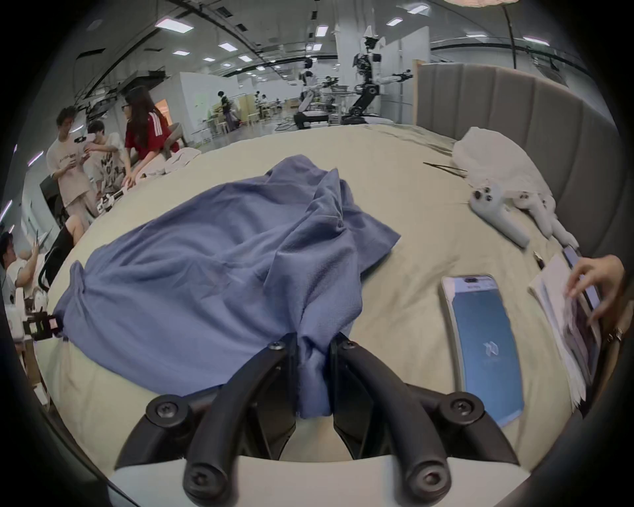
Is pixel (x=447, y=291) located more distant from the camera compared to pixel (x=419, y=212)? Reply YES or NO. NO.
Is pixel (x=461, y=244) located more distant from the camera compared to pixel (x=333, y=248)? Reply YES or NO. YES.
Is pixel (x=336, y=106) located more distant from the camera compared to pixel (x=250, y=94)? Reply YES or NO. NO.
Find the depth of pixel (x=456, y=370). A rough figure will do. 98 millimetres.
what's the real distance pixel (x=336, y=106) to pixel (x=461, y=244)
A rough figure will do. 4407 millimetres.
